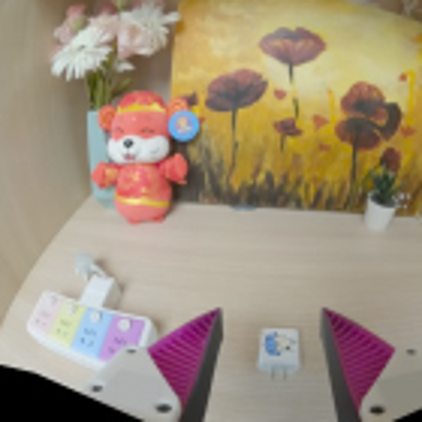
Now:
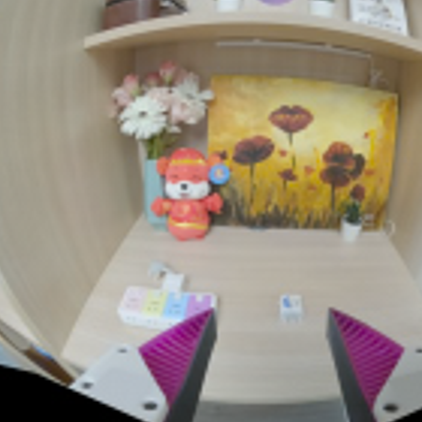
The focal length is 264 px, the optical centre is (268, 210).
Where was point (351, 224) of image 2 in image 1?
[380, 206]
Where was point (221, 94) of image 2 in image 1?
[192, 18]
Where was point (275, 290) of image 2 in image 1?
[257, 314]
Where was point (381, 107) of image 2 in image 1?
[421, 42]
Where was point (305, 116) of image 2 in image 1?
[314, 42]
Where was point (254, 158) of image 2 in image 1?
[237, 102]
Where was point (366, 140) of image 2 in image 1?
[403, 83]
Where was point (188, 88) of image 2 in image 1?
[147, 13]
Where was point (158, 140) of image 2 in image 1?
[101, 82]
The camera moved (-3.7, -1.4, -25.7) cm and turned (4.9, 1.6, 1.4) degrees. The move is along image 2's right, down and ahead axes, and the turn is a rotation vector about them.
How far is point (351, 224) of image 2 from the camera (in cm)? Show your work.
Match in image 1: (380, 206)
Lens distortion: too large to triangulate
Depth ≈ 73.7 cm
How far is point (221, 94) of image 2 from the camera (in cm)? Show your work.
Match in image 1: (192, 18)
Lens distortion: too large to triangulate
Depth ≈ 67.7 cm
